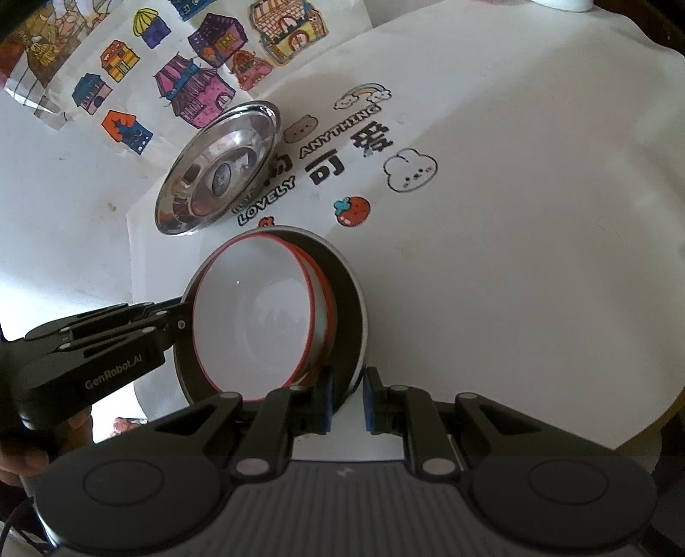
Question: Measure how far the surface at x=389, y=383 and the surface at x=403, y=174 are from each other. Give it in m.
Answer: 0.155 m

Question: Measure how far the surface at x=566, y=407 and the surface at x=314, y=32 are from each other. Give it in m.
Answer: 0.464 m

Question: Measure how far the surface at x=239, y=313 and the surface at x=413, y=91 are from each other. Give it in m.
Answer: 0.254 m

Question: Estimate the camera's range to the surface at x=413, y=91. Give it in m.
Answer: 0.253 m

Question: Give me the depth of the surface at x=566, y=407. Give it in m.
Answer: 0.143 m

Question: How far does the camera sit from the surface at x=314, y=32? Give it in m.
Answer: 0.300 m

Question: Check: the surface at x=513, y=203 nearer than 0.38 m to camera?
Answer: yes

